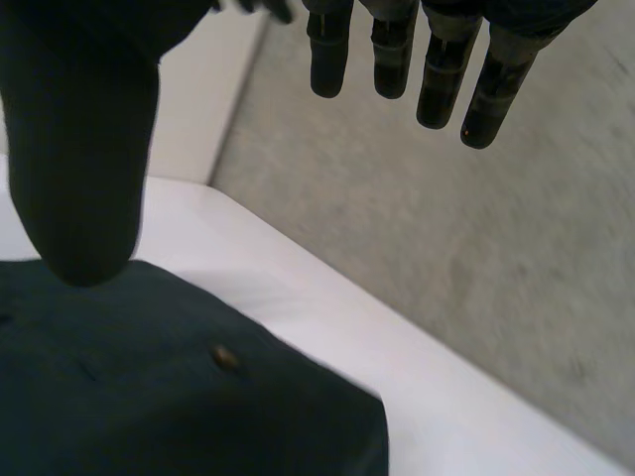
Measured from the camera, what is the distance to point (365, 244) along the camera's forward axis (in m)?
0.673

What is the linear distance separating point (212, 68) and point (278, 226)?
1.153ft

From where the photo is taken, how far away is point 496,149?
0.550m

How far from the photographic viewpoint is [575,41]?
0.495 meters

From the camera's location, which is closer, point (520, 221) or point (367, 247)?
point (520, 221)

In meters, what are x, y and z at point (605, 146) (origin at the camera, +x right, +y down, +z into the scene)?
(0.358, -0.109, 0.474)

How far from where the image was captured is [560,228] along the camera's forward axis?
501mm

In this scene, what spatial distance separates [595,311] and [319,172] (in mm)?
475

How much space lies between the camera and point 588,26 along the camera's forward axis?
488 millimetres

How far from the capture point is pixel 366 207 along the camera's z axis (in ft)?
2.211

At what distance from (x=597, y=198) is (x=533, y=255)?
10.1 centimetres

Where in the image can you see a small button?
[225, 356]

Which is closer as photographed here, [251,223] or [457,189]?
[457,189]

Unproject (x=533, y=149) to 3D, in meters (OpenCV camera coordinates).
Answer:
(0.295, -0.115, 0.522)

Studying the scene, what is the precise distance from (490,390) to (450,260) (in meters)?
0.184

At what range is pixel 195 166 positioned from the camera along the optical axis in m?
0.871

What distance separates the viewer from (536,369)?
0.512 m

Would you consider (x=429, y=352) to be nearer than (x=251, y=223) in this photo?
Yes
